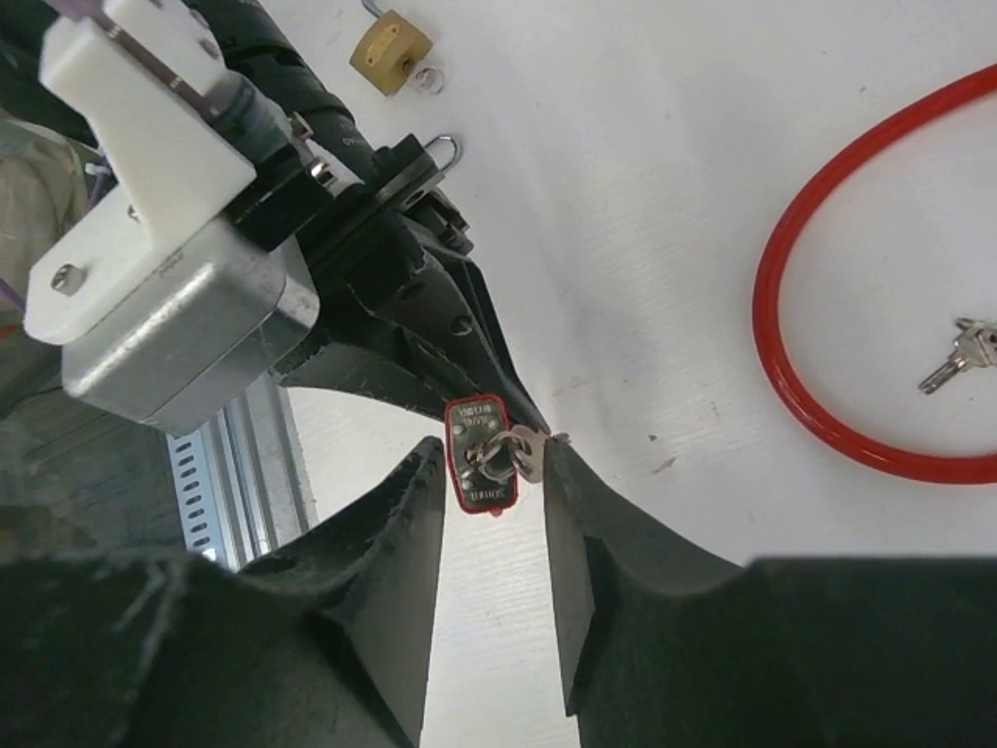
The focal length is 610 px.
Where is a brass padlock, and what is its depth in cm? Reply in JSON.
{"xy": [393, 47], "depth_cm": 40.8}
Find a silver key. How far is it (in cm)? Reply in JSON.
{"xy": [971, 351], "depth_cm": 27.9}
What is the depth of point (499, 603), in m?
0.358
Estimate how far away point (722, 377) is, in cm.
32.3
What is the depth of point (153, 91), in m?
0.086
